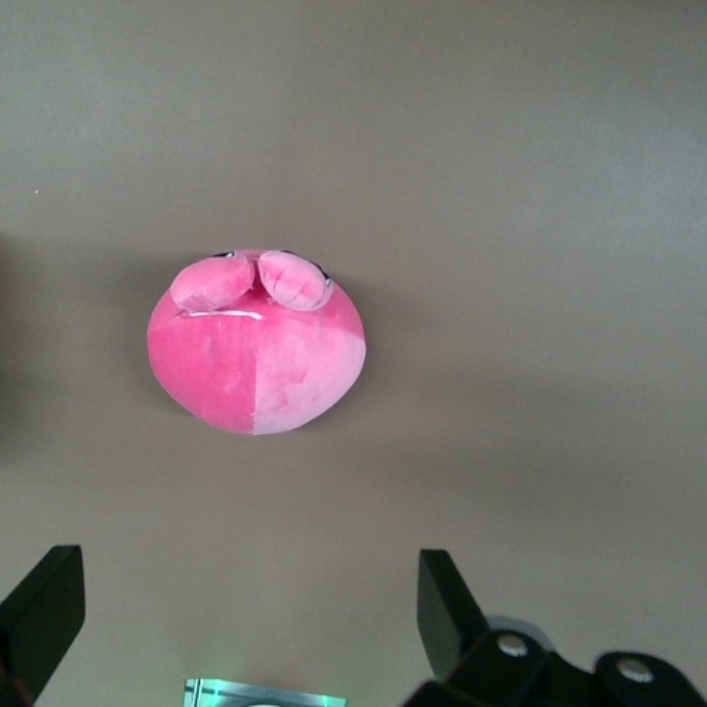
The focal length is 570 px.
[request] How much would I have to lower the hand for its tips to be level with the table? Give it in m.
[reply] I'd estimate 0.410 m.
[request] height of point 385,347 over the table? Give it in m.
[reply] Its height is 0.000 m.
